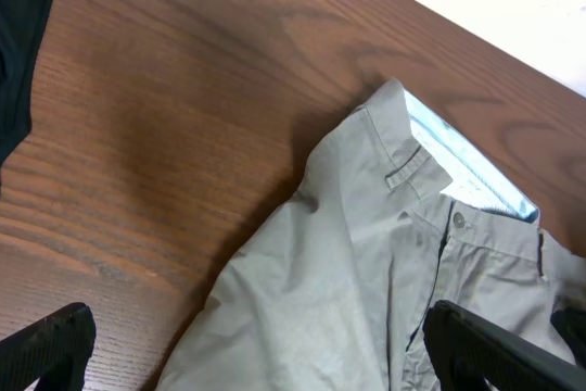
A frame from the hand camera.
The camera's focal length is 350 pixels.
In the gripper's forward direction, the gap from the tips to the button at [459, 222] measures 8.9 in.
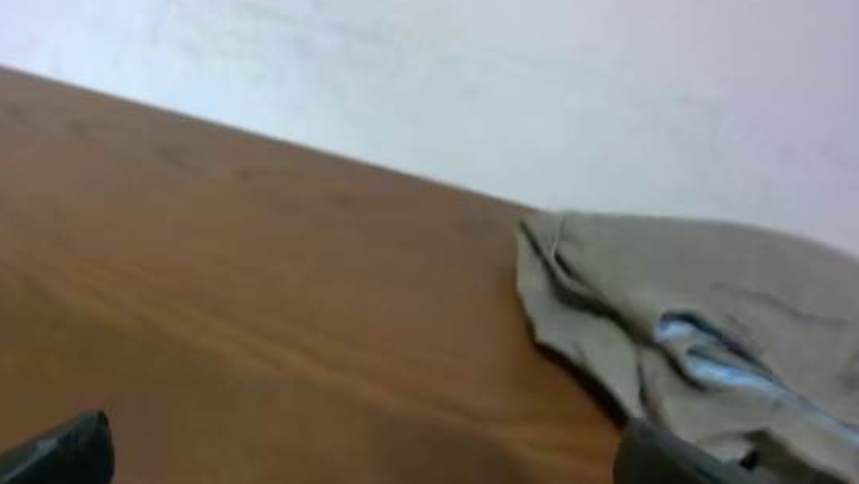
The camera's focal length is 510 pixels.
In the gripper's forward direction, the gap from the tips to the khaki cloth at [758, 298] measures 11.3 in.
